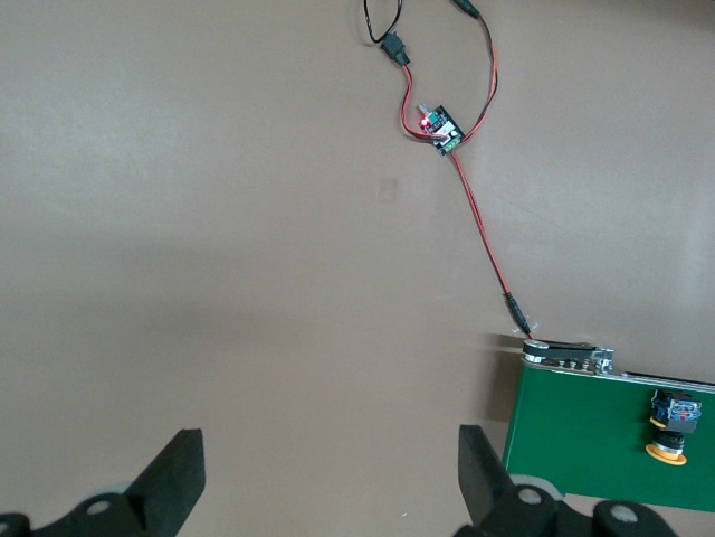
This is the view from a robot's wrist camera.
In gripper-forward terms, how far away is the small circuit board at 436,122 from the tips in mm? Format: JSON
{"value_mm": 371}
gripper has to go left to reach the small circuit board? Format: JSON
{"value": false}
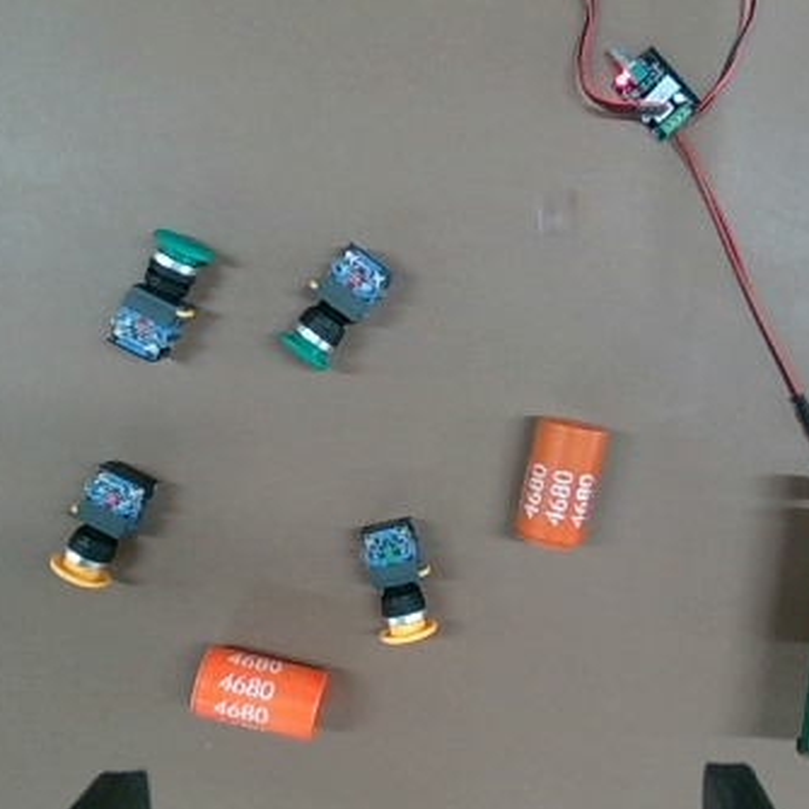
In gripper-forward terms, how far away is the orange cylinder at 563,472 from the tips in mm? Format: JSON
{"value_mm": 428}
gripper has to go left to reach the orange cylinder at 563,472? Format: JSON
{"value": false}
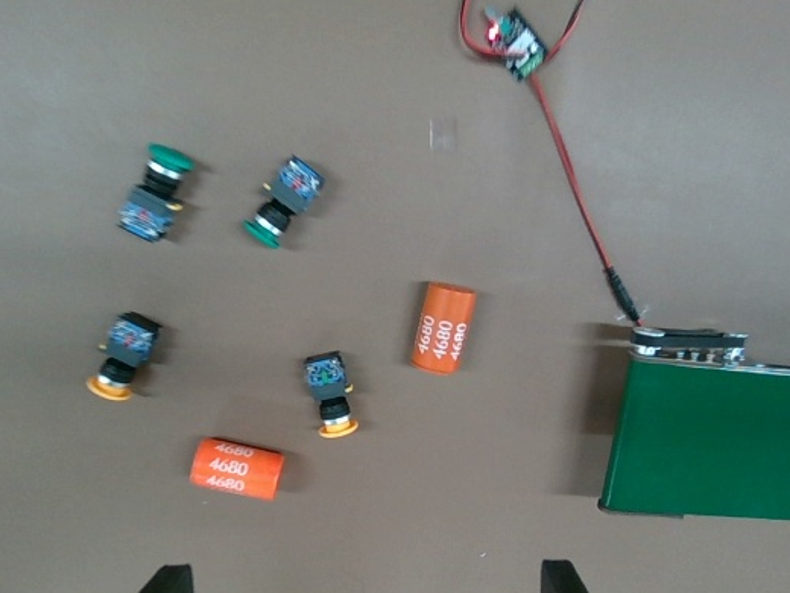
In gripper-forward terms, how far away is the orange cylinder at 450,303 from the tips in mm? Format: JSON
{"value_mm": 373}
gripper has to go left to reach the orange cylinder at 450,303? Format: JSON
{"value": false}
